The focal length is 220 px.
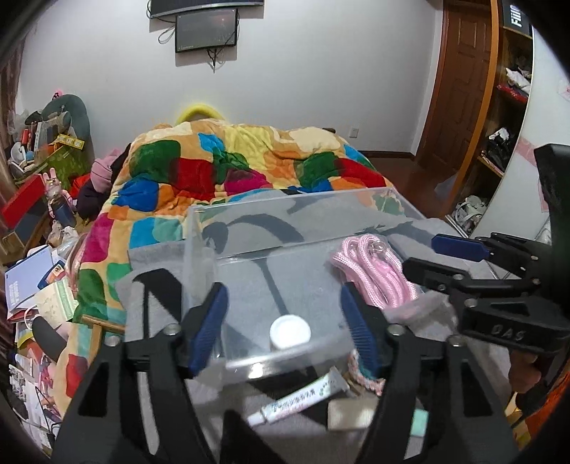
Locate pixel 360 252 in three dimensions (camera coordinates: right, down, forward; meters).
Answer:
(0.084, 0.024, 0.234)

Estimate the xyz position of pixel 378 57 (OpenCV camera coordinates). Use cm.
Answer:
(78.9, -145.9, 128.8)

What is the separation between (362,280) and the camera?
21.0 centimetres

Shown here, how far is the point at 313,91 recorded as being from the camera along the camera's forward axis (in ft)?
4.715

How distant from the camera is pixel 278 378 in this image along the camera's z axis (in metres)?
0.155

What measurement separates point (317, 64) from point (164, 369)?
179.1 centimetres

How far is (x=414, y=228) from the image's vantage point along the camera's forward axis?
0.236m

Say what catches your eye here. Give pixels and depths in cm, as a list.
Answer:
- white-capped bottle [290, 333]: 14.1 cm

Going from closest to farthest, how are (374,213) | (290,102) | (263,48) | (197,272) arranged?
(197,272), (374,213), (263,48), (290,102)

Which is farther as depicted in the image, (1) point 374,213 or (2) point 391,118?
(2) point 391,118

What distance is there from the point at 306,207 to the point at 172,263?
0.178m

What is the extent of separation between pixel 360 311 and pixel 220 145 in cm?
69.7

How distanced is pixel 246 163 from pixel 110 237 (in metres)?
0.481

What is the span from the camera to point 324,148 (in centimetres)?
73.0

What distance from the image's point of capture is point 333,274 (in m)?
0.245

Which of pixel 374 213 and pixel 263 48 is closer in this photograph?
pixel 374 213

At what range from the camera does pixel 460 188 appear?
1061mm

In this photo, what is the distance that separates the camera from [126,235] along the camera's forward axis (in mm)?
391
